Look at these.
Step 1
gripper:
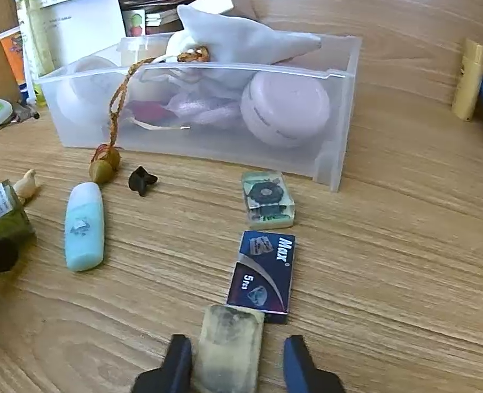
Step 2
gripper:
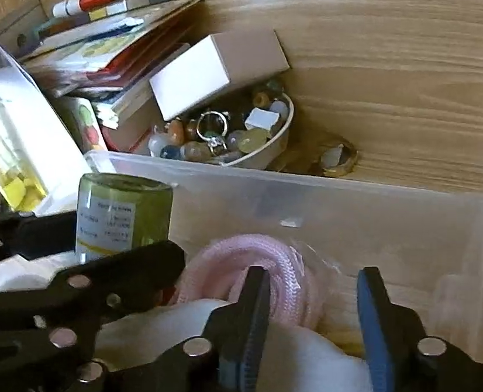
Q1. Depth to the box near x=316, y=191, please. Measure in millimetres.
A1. About 160 millimeters

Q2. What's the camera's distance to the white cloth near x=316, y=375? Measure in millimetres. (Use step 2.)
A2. About 91 millimeters

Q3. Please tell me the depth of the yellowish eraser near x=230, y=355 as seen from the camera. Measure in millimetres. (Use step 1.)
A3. About 110 millimeters

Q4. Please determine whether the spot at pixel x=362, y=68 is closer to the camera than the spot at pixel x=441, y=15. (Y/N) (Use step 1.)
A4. N

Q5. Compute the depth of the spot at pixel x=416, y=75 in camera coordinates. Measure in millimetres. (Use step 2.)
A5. About 213 millimeters

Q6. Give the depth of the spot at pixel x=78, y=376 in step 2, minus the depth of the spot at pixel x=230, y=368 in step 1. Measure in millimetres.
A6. -34 millimeters

